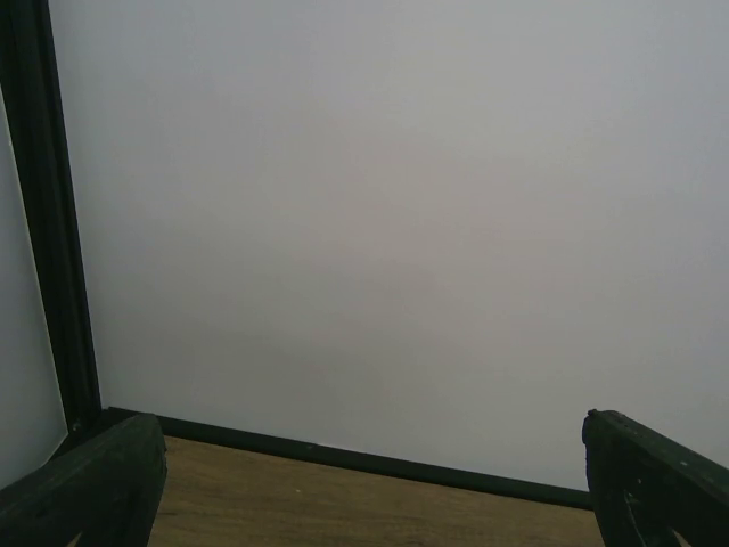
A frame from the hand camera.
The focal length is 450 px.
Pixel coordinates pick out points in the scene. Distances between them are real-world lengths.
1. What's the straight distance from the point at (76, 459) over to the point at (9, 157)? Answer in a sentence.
The distance is about 0.417 meters.
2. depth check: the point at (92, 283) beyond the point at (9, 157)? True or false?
True
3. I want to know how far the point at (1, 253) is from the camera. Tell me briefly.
0.385 meters from the camera.
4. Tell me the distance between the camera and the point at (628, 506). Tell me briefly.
Depth: 0.081 meters.
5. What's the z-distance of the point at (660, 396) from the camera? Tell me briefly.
0.523 meters from the camera.
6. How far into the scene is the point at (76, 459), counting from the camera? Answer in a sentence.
It's 0.073 meters away.
